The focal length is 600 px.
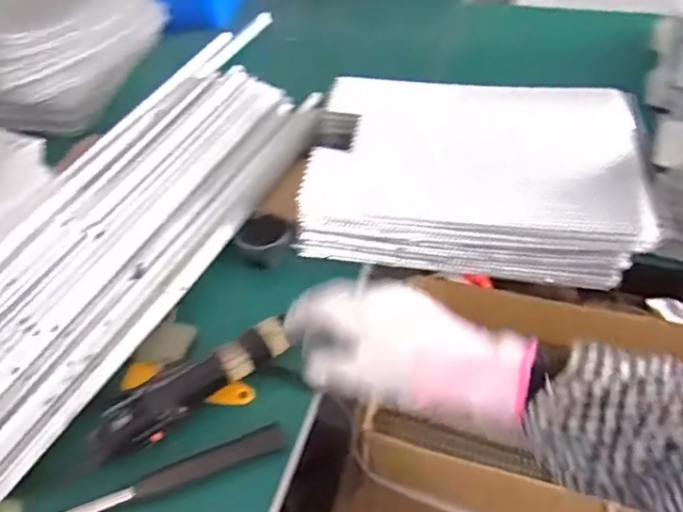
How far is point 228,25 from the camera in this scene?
1.051m

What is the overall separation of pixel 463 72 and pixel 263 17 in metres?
0.340

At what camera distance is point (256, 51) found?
3.210 feet

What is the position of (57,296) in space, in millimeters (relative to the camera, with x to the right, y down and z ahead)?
(-285, 41, 581)

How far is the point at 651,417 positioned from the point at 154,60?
3.008 feet

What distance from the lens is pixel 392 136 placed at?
684 millimetres

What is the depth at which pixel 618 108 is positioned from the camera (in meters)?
0.679

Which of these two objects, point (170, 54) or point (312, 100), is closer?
point (312, 100)

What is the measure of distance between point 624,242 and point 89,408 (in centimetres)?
53.1

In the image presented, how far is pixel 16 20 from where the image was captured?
0.837 m

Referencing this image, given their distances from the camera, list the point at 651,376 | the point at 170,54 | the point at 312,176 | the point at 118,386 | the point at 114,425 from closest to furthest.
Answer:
the point at 651,376, the point at 114,425, the point at 118,386, the point at 312,176, the point at 170,54

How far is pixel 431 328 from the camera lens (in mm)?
421

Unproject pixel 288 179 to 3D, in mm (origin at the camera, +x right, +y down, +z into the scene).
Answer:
(-64, -92, 714)

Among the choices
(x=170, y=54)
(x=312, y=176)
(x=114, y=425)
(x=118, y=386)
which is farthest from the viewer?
(x=170, y=54)

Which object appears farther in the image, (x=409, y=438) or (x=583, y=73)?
(x=583, y=73)

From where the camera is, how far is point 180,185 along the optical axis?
682mm

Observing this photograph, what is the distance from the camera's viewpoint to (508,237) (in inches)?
25.26

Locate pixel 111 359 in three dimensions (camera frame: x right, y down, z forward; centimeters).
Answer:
(-22.0, 9.9, 55.7)

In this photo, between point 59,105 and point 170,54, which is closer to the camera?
point 59,105

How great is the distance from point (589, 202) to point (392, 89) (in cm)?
26.4

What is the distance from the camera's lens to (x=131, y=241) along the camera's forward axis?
0.638m

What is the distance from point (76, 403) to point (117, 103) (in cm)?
58.0

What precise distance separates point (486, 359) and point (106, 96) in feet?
2.512
